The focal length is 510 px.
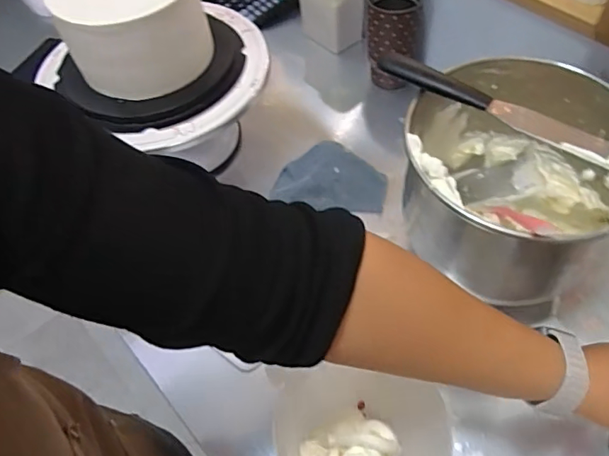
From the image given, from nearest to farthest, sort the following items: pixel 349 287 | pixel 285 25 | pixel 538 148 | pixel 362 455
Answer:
pixel 349 287, pixel 362 455, pixel 538 148, pixel 285 25

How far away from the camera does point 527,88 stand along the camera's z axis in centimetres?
53.7

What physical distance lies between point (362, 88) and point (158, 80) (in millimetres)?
389

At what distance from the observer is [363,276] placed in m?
0.310

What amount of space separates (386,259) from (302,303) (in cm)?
6.7

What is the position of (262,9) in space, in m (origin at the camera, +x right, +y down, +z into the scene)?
(-0.079, -0.415, 0.947)

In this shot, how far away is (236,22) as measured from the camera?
2.334 feet

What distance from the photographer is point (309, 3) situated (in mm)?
860

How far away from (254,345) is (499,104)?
32.8 centimetres

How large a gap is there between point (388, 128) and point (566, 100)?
1.063ft

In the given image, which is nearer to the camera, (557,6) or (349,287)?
(349,287)

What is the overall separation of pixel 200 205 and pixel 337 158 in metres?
0.472

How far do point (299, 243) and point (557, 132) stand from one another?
0.313 meters

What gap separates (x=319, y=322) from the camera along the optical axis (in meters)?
0.299

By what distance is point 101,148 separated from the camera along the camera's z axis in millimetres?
238

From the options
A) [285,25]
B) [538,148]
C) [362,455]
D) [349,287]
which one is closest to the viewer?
[349,287]

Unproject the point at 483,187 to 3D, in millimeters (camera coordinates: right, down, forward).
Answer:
(231, -52, 639)

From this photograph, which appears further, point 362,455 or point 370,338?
point 362,455

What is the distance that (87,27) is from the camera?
53.4cm

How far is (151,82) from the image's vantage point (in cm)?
57.8

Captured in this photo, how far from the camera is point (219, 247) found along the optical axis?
262 mm

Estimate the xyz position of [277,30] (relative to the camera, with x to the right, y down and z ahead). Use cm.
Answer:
(-5.1, -37.1, 93.7)

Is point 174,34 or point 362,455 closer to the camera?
point 362,455
